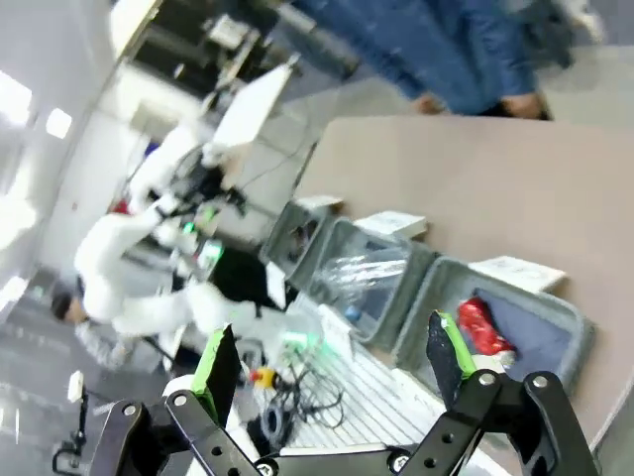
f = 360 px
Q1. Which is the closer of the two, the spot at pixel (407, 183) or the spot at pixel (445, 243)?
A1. The nearer one is the spot at pixel (445, 243).

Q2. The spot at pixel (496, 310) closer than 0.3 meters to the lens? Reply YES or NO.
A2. NO

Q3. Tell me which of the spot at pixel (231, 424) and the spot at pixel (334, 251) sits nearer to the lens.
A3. Should be the spot at pixel (334, 251).

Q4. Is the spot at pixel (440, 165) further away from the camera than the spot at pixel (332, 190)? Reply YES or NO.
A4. NO

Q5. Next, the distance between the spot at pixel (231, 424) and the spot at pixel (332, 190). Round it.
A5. That's roughly 0.89 meters.

